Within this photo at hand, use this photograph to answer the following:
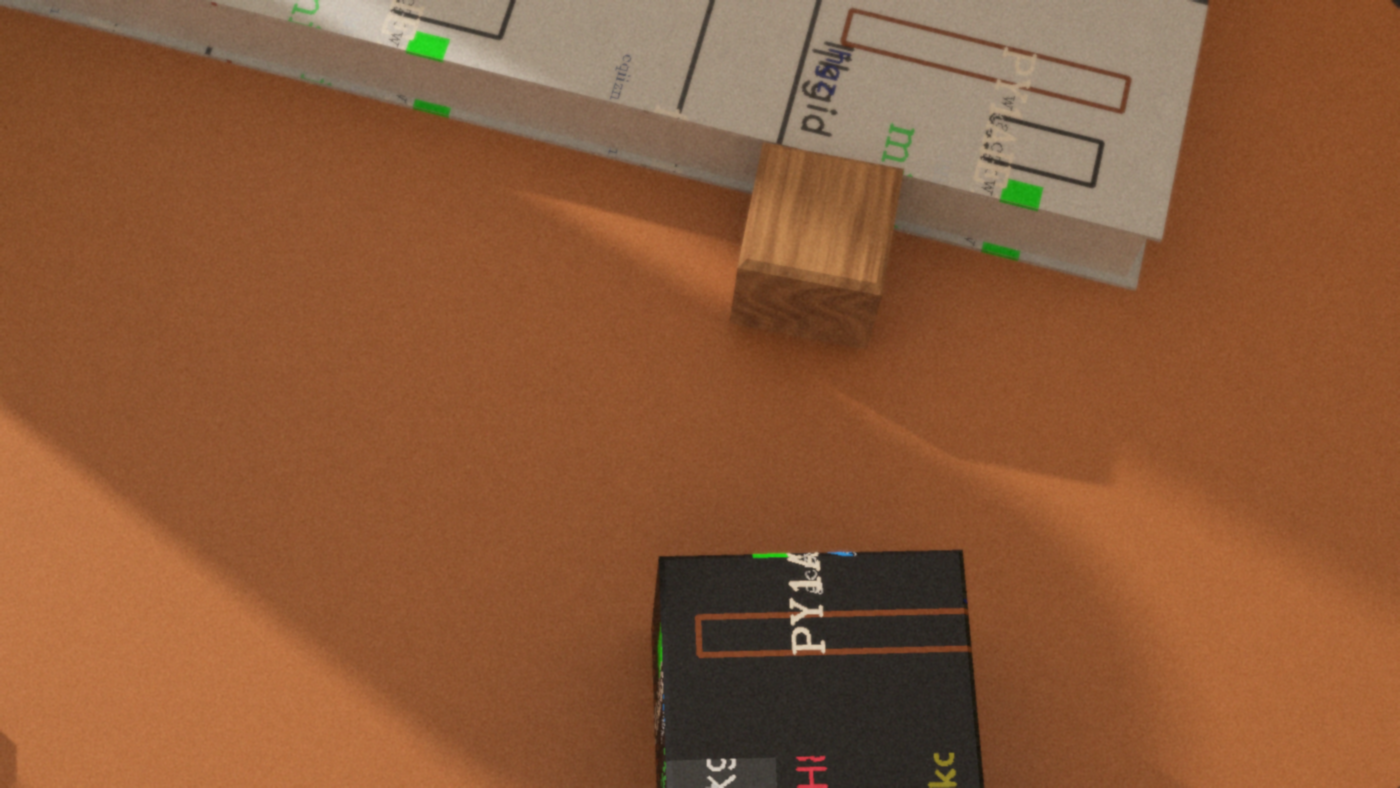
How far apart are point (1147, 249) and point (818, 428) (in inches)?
2.57

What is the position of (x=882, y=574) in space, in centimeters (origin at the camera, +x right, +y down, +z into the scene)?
(2.6, 2.5, 31.7)

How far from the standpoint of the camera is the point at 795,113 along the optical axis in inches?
14.37

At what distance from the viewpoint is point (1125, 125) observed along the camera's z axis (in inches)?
14.46

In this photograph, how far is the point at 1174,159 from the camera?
0.365m

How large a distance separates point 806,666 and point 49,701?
0.116m

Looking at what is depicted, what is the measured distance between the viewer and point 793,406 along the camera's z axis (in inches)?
14.38

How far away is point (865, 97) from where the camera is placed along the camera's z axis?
367mm

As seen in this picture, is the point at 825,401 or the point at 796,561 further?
the point at 825,401

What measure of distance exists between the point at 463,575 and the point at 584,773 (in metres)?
0.036

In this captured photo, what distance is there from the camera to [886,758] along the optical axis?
1.007 ft

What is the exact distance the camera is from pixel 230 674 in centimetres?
34.3

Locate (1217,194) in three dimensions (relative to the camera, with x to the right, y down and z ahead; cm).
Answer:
(8.8, -3.4, 38.5)

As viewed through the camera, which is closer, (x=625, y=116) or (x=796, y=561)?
(x=796, y=561)

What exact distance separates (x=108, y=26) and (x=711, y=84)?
105mm

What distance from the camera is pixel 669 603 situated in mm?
314

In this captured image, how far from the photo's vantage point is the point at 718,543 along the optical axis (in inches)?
13.99

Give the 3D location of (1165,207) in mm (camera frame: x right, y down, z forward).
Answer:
(74, -30, 362)

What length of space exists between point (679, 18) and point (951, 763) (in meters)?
0.134

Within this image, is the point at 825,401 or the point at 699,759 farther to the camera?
the point at 825,401

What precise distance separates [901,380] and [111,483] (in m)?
0.126
